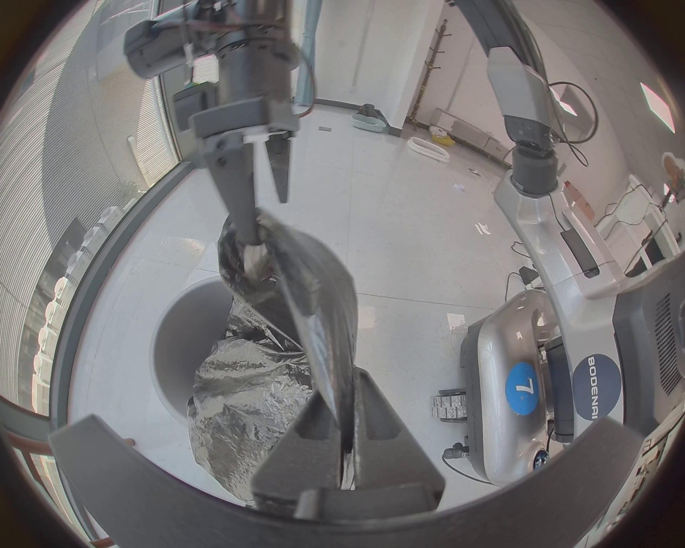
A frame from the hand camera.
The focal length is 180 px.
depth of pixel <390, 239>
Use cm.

About 74cm

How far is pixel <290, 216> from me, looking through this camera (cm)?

About 71cm

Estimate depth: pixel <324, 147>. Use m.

About 1.16m

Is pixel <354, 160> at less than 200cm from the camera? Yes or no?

Yes

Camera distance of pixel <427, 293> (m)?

About 0.63m

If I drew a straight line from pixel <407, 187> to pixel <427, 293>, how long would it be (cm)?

About 72cm

